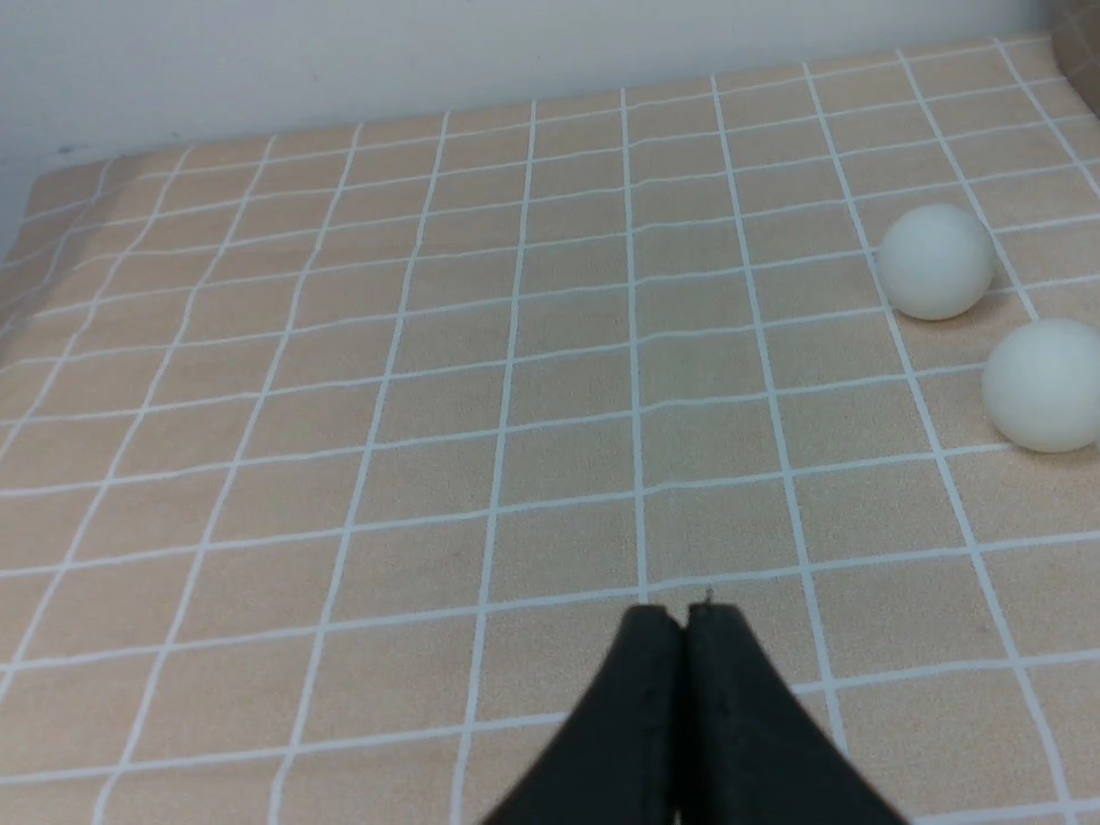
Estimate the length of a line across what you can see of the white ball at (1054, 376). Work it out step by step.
True size: about 3.9 cm
Edges: (1054, 320), (1054, 452)
Apparent size = 452 - 320 = 132 px
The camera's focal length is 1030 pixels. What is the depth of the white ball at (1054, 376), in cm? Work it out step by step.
Depth = focal length * true size / apparent size = 1030 * 3.9 / 132 = 30.4 cm
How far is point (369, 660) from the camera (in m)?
0.295
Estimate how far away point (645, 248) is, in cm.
43.3
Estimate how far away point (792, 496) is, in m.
0.319
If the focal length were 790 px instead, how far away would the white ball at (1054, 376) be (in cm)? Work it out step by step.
Depth = focal length * true size / apparent size = 790 * 3.9 / 132 = 23.3 cm
